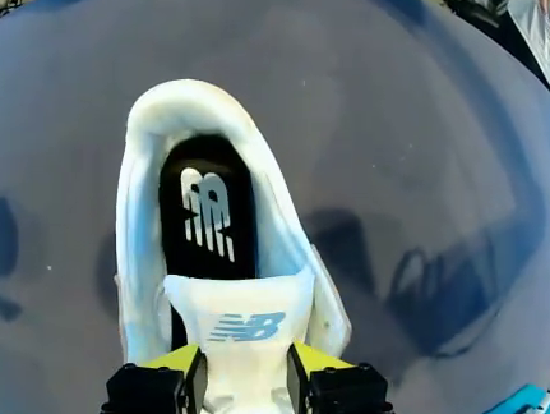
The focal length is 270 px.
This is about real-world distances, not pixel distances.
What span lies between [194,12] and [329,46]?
142mm

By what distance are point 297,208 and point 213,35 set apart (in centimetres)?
18.5

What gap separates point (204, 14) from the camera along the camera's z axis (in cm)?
22.1

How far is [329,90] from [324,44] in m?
0.058

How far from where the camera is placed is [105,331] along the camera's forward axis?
177mm

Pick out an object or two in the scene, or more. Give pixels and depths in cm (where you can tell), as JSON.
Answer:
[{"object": "sneaker tongue", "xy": [245, 311], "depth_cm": 9.7}, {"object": "insole", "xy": [209, 215]}]

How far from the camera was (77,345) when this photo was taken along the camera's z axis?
170mm

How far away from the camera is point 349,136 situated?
227mm

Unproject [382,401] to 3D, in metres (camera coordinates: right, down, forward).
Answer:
(0.036, 0.060, 0.064)

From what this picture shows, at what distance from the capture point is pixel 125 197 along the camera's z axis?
0.378ft

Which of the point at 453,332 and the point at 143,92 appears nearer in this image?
the point at 143,92

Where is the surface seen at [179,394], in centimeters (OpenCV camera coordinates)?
(-3.0, 6.0, 6.8)

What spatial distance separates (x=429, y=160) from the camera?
240 mm

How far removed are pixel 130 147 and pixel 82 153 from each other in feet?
0.430

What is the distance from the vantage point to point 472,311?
0.773ft

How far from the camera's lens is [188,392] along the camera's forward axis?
7.6cm

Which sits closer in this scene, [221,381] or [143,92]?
[221,381]

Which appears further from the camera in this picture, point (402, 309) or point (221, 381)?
point (402, 309)
